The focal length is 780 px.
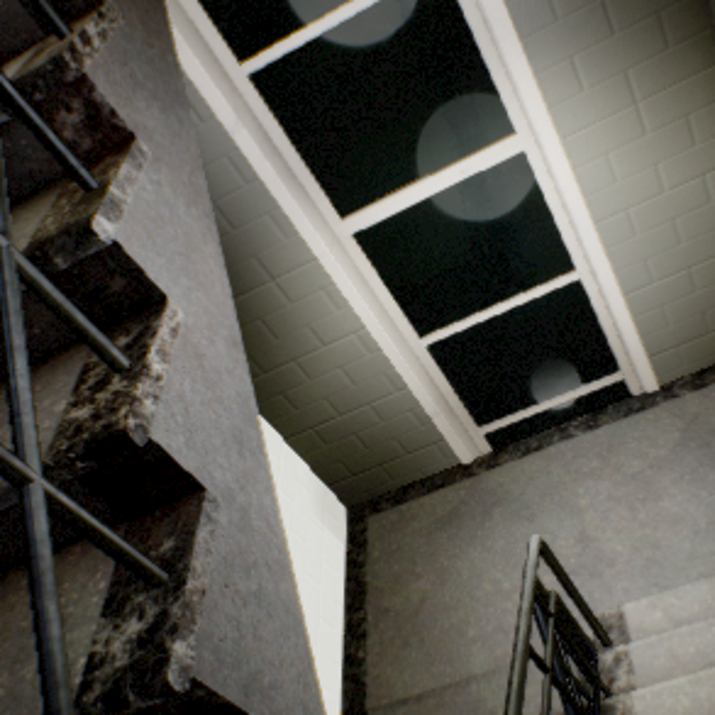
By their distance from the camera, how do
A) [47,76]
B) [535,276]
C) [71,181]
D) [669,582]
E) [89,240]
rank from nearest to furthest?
[89,240], [47,76], [71,181], [669,582], [535,276]

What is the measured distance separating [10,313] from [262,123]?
2.96 m

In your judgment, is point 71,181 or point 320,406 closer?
point 71,181

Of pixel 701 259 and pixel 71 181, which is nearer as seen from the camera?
pixel 71 181

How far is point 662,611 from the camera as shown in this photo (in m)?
3.40

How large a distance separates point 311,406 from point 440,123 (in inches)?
71.7

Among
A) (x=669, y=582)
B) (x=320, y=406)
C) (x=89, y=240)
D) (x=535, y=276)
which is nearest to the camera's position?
(x=89, y=240)

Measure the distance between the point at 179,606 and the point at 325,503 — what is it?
13.3 feet

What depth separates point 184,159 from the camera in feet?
5.52

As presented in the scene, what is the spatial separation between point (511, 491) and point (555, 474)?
0.29 m

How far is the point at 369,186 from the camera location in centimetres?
408

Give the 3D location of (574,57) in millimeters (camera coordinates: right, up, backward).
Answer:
(974, 1313, -3463)

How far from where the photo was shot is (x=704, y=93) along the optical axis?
3.53m

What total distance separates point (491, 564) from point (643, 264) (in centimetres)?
187

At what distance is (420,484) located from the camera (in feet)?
16.8

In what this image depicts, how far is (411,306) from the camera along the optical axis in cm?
452

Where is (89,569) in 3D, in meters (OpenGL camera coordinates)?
(-0.41, -0.34, -1.26)

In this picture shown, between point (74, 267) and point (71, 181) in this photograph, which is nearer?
point (74, 267)

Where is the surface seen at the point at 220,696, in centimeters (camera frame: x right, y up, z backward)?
(-18, -47, -107)

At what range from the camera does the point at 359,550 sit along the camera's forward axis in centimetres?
497

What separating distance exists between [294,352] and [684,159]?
230 cm

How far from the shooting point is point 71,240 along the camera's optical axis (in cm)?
130

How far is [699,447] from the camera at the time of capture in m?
4.13
